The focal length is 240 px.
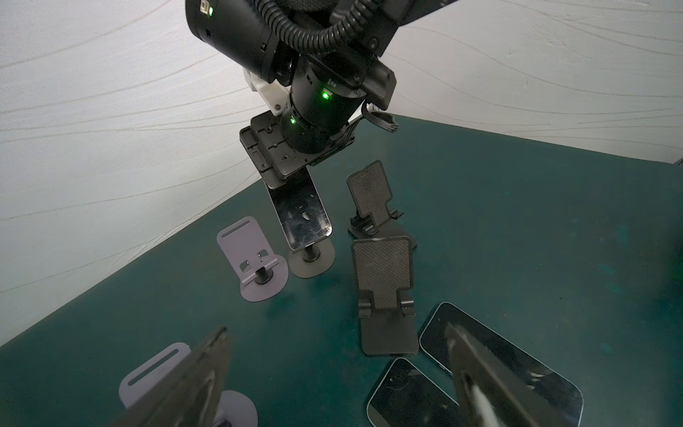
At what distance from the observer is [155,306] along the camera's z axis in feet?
1.32

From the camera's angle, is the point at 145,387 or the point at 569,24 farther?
the point at 569,24

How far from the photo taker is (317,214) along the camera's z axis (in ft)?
1.23

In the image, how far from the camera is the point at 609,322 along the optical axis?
28.2 cm

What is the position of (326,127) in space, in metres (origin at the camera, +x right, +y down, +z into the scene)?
(-0.009, -0.057, 0.189)

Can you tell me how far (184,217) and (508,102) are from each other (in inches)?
32.71

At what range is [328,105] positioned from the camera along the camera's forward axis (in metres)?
0.17

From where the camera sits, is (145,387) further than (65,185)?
No

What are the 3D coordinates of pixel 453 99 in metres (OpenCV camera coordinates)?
(0.339, -0.284, 0.692)

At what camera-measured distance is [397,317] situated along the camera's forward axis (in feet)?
1.04

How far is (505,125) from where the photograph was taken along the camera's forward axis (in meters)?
0.63

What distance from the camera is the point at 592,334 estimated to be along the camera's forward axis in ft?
0.91

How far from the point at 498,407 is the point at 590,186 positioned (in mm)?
558

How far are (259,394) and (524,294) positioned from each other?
361 millimetres

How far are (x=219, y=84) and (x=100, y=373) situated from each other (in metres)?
0.50

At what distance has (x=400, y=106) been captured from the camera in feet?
2.71

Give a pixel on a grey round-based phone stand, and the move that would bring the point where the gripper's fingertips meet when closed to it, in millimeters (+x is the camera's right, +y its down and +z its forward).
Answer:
(312, 261), offset (-42, 40, 318)

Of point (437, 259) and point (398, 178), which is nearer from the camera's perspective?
point (437, 259)
